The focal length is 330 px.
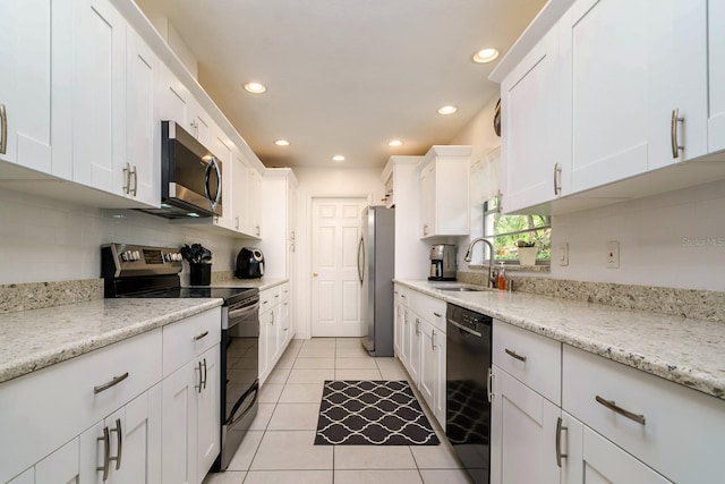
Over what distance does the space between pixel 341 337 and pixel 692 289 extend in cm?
414

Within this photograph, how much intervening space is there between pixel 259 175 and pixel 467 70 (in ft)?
8.26

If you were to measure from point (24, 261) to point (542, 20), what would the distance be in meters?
2.34

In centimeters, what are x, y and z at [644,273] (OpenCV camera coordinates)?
(115, 13, 133)

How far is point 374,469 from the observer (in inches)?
69.8

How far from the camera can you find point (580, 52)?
1274 millimetres

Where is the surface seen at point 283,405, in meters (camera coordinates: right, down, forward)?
(-0.60, 1.25, 2.51)

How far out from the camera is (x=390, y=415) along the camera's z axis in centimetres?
238

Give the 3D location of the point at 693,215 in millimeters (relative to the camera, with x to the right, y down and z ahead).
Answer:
(1182, -93, 1168)

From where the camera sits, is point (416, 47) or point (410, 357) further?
point (410, 357)

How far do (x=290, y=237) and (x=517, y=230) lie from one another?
2.75 metres

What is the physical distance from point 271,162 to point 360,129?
1757 mm

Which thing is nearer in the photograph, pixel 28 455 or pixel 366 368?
pixel 28 455

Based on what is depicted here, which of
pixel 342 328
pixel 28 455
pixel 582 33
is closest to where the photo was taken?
pixel 28 455

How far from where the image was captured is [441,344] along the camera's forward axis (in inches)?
81.8

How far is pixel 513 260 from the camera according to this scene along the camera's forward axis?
260cm

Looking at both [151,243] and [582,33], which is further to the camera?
[151,243]

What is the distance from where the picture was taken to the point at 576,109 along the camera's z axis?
4.28ft

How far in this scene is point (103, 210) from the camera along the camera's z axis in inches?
66.3

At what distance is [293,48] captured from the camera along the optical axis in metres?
2.14

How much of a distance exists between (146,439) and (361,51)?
232 centimetres

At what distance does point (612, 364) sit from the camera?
2.59ft

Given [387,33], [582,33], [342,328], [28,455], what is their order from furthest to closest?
[342,328], [387,33], [582,33], [28,455]
